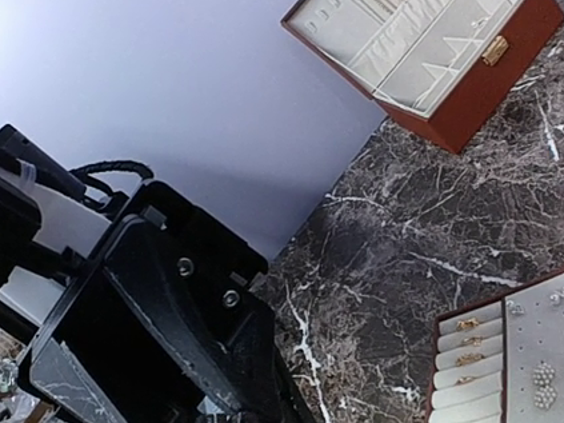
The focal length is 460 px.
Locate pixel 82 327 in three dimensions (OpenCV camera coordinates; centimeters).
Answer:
(-7.0, 4.2, 14.7)

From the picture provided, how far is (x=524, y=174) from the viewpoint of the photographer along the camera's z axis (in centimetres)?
38.5

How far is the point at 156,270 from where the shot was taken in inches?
5.19

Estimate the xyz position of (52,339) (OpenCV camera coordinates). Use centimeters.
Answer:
(-7.7, 4.5, 13.8)

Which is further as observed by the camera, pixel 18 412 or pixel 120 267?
pixel 18 412

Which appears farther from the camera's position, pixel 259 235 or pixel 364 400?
pixel 259 235

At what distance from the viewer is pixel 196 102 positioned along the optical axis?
674 mm

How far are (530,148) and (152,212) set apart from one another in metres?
0.374

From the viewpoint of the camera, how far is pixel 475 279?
363 millimetres

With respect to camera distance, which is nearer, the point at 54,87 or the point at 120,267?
the point at 120,267

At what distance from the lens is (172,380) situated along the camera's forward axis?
161 mm

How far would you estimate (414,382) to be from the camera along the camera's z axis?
34.5 cm

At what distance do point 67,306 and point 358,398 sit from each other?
0.999 ft

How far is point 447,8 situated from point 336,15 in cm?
16.4

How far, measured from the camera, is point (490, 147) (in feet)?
1.474

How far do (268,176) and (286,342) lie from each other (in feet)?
0.951

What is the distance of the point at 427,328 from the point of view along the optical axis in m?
0.372

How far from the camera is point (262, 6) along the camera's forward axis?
0.668 meters

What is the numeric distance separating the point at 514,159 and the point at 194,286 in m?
0.366

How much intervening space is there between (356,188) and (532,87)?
0.280 metres

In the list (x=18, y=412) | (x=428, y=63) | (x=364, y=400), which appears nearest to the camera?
(x=364, y=400)

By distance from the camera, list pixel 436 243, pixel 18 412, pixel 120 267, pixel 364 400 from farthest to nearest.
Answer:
pixel 18 412, pixel 436 243, pixel 364 400, pixel 120 267

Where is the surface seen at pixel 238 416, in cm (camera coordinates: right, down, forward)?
(-0.8, 4.3, 8.9)
